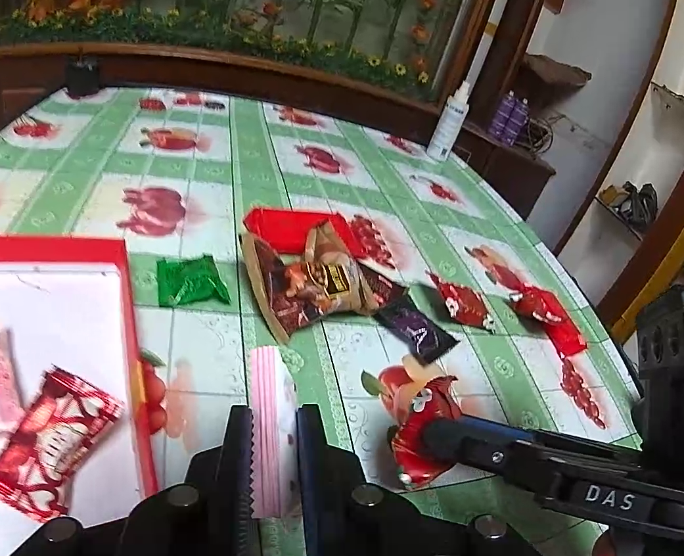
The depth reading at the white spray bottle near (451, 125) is 0.748 metres.
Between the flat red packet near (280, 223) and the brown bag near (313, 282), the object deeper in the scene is the flat red packet.
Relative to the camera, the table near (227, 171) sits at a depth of 0.440 metres.
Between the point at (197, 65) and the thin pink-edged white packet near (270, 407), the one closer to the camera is the thin pink-edged white packet near (270, 407).
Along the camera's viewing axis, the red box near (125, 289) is 0.222 metres out.
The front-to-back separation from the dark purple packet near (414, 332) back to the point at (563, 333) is 0.098 metres.
